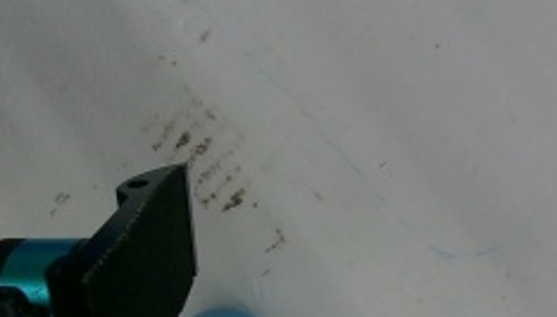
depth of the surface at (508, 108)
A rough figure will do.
0.27 meters
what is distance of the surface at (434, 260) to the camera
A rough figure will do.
0.28 meters
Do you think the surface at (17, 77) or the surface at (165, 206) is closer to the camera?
The surface at (165, 206)
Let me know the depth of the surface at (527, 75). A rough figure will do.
0.27 meters
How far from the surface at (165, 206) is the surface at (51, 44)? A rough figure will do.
0.26 meters
